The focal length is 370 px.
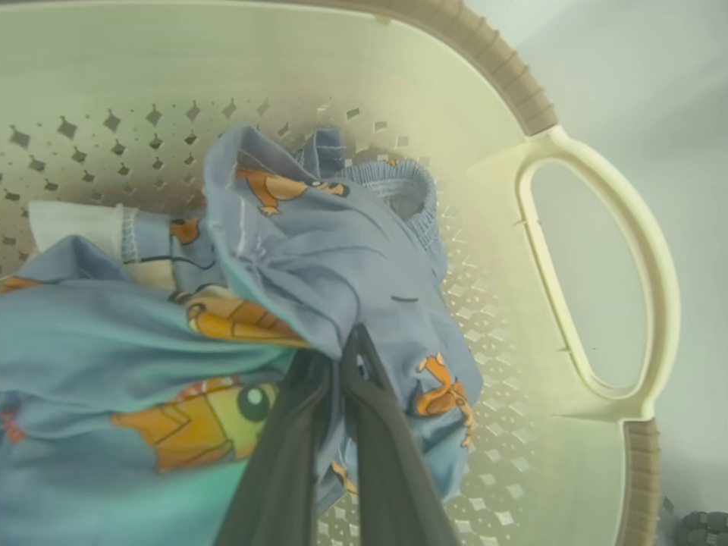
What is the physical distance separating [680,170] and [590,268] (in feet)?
0.726

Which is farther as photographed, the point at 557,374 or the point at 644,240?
the point at 557,374

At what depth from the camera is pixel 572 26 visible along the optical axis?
1.271 ft

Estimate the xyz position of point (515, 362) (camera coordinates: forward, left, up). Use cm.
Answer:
(19.1, -7.5, -4.5)

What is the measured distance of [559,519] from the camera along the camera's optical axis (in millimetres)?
181

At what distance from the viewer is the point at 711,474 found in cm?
39.1

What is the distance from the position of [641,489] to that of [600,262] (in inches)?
9.60

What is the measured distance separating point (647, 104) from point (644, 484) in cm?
44.4

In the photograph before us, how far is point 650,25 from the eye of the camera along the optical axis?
464 mm

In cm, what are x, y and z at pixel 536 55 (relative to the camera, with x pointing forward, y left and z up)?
(35.5, -16.4, 20.7)

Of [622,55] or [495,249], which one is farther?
[622,55]

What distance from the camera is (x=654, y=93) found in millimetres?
438

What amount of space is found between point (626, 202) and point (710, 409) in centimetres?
42.3

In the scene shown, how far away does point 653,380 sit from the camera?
14.4cm

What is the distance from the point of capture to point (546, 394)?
0.181 metres

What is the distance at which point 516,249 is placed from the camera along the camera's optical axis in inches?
6.46

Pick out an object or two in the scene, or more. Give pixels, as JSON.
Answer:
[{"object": "clothes", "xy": [316, 258]}]

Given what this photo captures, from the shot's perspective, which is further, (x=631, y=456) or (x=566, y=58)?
(x=566, y=58)
